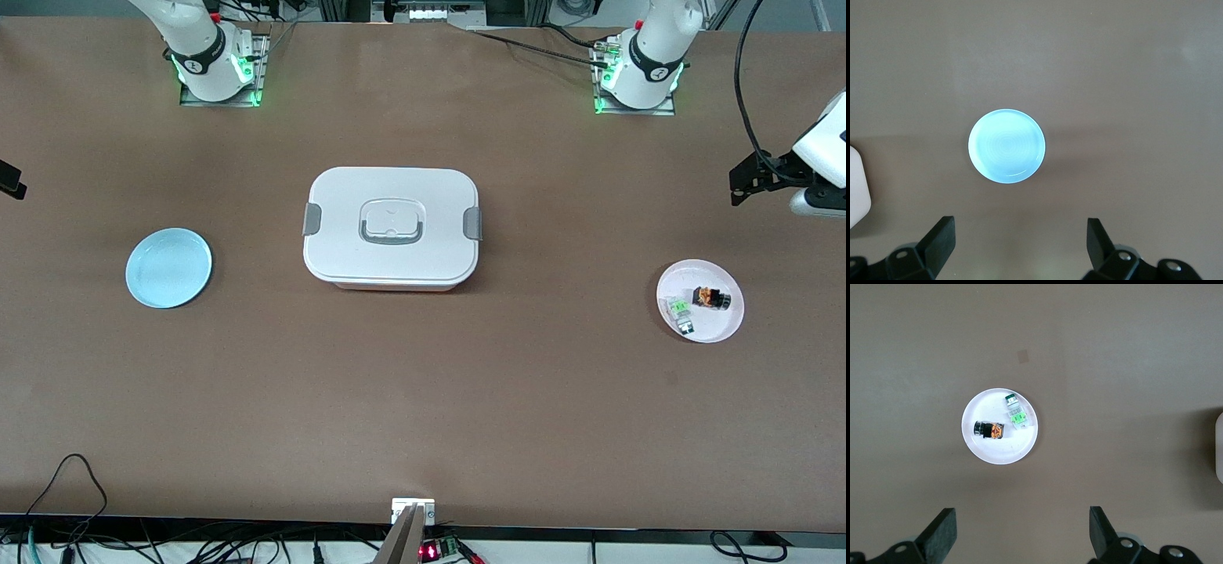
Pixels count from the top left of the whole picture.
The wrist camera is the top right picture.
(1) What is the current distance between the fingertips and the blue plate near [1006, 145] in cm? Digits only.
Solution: 40.7
